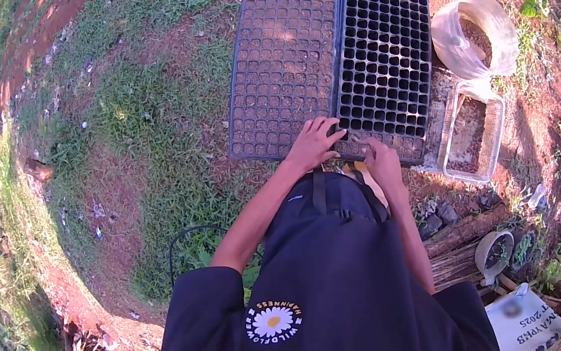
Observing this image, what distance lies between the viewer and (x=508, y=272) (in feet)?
3.514

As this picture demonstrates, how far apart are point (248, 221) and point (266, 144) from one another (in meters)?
0.256

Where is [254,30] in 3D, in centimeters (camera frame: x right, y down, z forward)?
(-8.0, -38.8, 55.6)

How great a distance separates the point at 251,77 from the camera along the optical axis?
0.589 m

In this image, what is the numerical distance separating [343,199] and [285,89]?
12.83 inches

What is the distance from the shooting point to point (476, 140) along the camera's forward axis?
577mm

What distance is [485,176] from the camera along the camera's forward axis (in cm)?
55.7

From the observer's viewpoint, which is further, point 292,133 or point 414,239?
point 292,133

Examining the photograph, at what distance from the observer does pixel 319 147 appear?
52.9 cm

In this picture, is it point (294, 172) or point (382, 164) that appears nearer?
point (382, 164)

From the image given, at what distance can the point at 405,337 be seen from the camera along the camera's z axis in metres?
0.167

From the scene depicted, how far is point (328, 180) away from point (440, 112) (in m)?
0.439

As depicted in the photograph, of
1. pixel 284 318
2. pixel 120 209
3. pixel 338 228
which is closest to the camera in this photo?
pixel 284 318

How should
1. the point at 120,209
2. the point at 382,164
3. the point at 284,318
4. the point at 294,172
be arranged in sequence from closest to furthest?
the point at 284,318 → the point at 382,164 → the point at 294,172 → the point at 120,209

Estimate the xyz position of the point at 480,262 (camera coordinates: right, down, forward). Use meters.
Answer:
(1.250, 0.585, 1.043)

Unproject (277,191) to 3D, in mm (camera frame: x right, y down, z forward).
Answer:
(-6, 33, 484)

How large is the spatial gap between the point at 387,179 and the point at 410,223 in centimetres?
10.3

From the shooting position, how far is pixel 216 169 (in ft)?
4.897

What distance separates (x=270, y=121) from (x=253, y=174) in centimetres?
87.4

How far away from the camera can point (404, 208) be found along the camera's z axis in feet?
1.374

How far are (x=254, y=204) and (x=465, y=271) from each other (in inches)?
63.07

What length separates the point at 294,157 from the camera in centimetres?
53.4

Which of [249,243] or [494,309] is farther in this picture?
[494,309]
